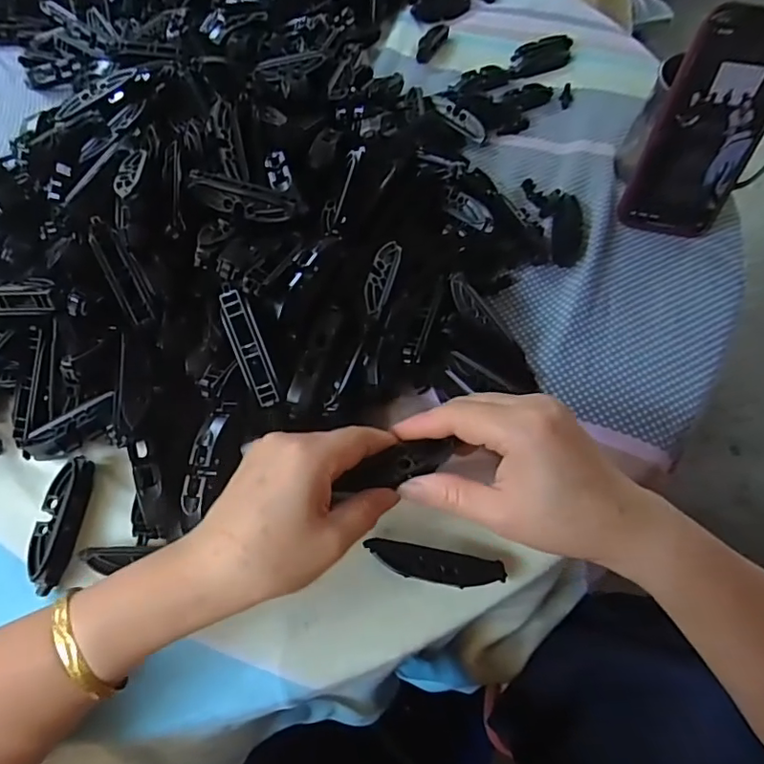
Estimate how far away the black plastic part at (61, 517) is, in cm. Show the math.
Endpoints: (82, 456), (37, 593)
Actual span ≈ 8.7 cm
Apparent span = √((82 - 37)² + (593 - 456)²) = 144 px
Focal length ≈ 540 px
Distance = focal length × actual span / apparent span = 540 × 8.7 / 144 = 32.6 cm
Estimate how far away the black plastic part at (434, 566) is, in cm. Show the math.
Endpoints: (363, 546), (507, 574)
Actual span ≈ 8.6 cm
Apparent span = √((507 - 363)² + (574 - 546)²) = 147 px
Distance = focal length × actual span / apparent span = 540 × 8.6 / 147 = 31.6 cm
